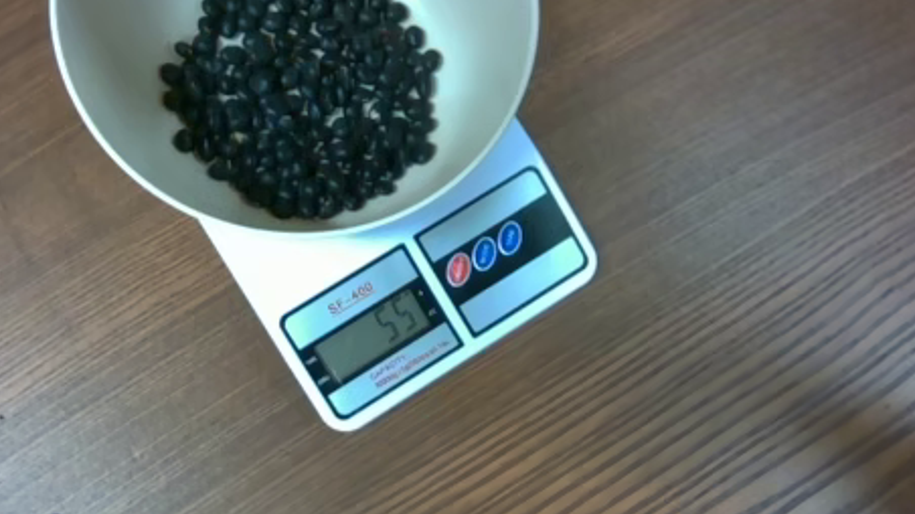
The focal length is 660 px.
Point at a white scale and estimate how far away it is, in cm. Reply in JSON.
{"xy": [385, 302], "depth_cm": 30.4}
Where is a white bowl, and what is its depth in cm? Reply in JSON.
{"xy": [126, 7], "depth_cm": 25.5}
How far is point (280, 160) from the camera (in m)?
0.276
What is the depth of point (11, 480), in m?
0.306
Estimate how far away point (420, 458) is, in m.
0.321
